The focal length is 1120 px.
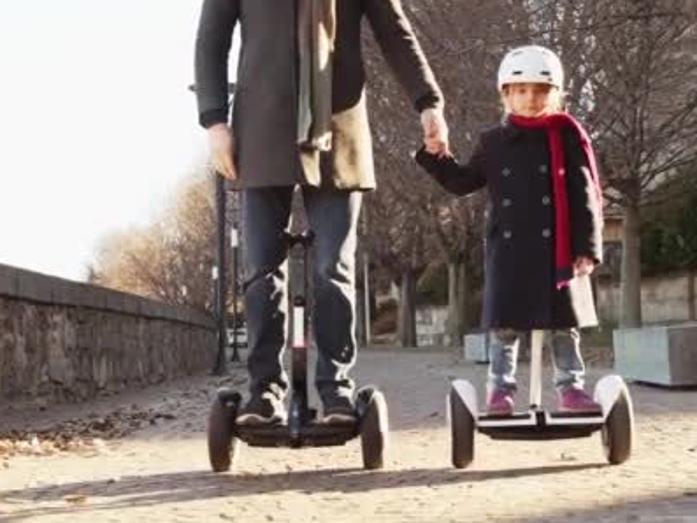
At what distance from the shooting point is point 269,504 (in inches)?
142

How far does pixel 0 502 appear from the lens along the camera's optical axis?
3883 mm

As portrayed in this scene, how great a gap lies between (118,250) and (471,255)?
97.0ft

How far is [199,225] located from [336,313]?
41.9 meters

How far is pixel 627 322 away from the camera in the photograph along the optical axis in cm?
1734

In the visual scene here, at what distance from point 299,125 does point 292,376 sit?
3.00ft

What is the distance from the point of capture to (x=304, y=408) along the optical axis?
160 inches

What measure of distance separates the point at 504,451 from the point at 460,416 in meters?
0.85

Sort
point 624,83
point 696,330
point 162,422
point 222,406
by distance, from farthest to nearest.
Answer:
point 624,83
point 696,330
point 162,422
point 222,406

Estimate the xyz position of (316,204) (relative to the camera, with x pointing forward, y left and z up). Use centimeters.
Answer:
(421, 12, 21)

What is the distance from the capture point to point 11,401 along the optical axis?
27.8 feet

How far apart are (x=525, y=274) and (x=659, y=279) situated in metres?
25.5

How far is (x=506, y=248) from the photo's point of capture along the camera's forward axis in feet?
14.3

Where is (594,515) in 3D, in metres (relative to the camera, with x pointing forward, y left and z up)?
(3.31, -0.72, -0.75)

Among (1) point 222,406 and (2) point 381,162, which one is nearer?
(1) point 222,406

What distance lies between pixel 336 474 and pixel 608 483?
1.02 metres

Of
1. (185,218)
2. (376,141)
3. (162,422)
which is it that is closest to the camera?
(162,422)

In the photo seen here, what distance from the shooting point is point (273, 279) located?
13.7 feet

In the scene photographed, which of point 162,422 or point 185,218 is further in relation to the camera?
point 185,218

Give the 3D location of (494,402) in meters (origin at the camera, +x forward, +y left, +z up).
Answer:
(4.34, -0.56, -0.55)

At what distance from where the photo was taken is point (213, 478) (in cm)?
432

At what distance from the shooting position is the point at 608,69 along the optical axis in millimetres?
15450
